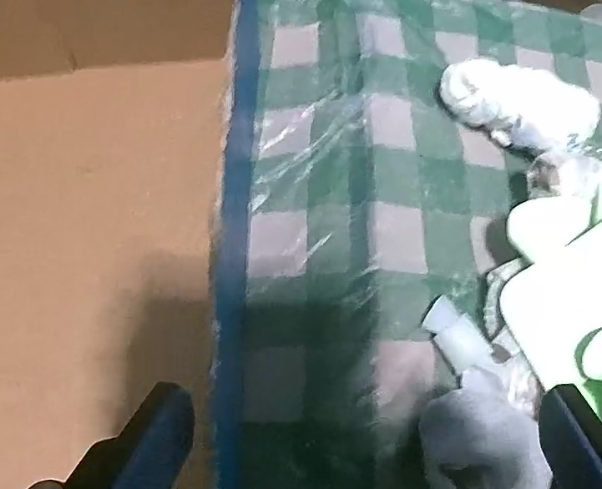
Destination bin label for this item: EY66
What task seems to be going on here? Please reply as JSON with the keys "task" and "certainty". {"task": "possibly picking up or sorting loose items on a checked covering beside cardboard", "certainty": "low"}
Distance of the point at x=37, y=108 from the lens (cm)? 30.2
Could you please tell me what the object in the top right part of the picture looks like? It is a white, crumpled, bundled item that looks soft or crinkly, though exactly what it is isn't clear.
The point at x=33, y=222: more than 40 centimeters from the lens or not? (yes/no) No
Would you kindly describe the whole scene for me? A plain brown cardboard surface fills the left side, next to a shiny green and white checked covering with a blue edge. Several pale items, some crumpled and one smooth with rounded edges, are gathered on the right. Two dark gripper tips show at the bottom of the view.
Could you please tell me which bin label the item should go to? Bin label EY66.
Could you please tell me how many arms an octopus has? An octopus has eight arms.
